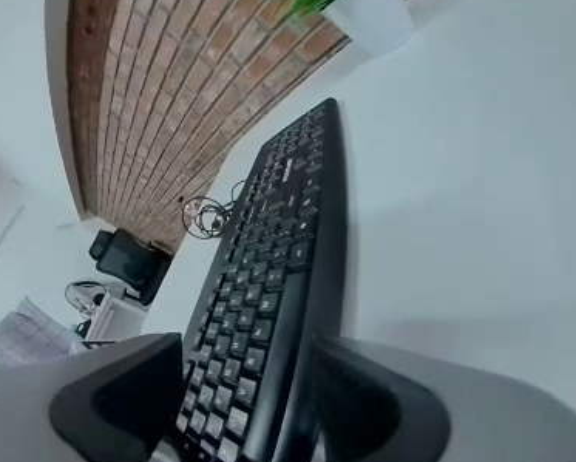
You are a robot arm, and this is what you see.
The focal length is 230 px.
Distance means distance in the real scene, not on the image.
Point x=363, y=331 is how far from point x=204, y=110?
About 77.2 cm

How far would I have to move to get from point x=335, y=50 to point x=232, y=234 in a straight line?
About 50.7 cm

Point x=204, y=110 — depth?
About 67.6 cm

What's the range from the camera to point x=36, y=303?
About 161.6 cm

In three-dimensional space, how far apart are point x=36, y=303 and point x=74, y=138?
About 216.1 cm

